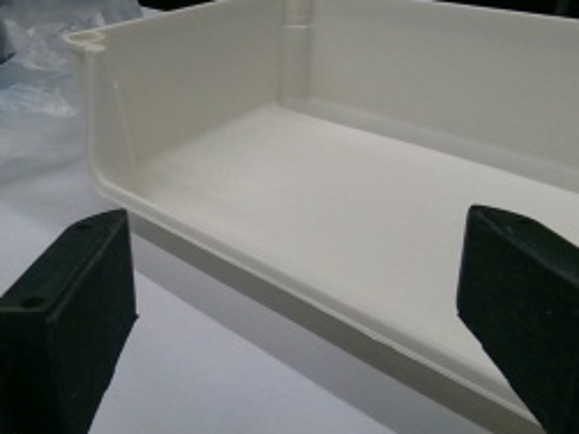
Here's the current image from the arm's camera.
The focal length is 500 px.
Between pixel x=361, y=86 and pixel x=234, y=222, the one that lies farther from the camera is pixel x=361, y=86.
The image puts pixel x=284, y=358 at a depth of 7.1 in.
The distance from pixel x=301, y=1 to pixel x=284, y=358 is 10.0 in.
Relative to the camera, pixel x=301, y=1 sits at a depth of 13.4 in.
Relative to the camera, pixel x=474, y=114 sits at a depth of 12.1 in.
The estimated depth of pixel x=35, y=98 from the camera is 9.8 in.
The distance between the lens and pixel x=319, y=17 is 13.5 in.
